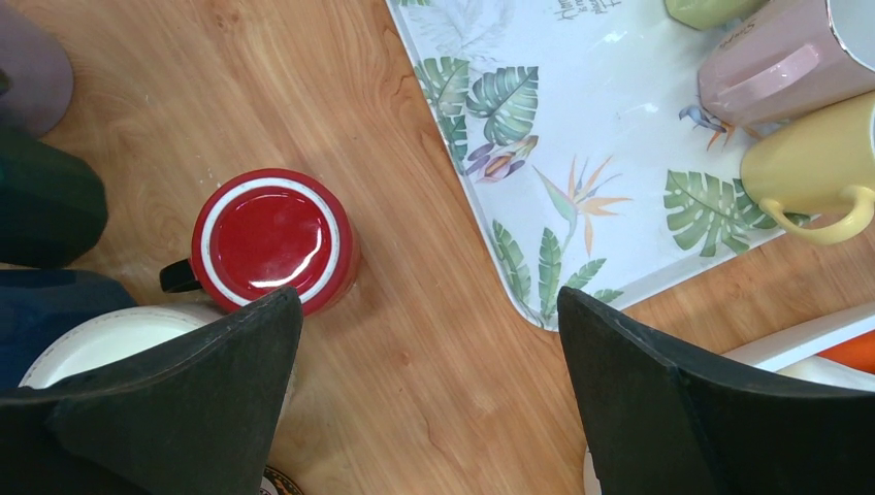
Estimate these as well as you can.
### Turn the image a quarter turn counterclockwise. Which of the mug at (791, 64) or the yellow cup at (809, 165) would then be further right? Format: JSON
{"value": "the yellow cup"}

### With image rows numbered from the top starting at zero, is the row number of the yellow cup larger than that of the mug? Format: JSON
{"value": "yes"}

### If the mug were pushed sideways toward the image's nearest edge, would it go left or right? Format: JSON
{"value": "right"}

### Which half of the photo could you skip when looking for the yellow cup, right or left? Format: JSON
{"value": "left"}

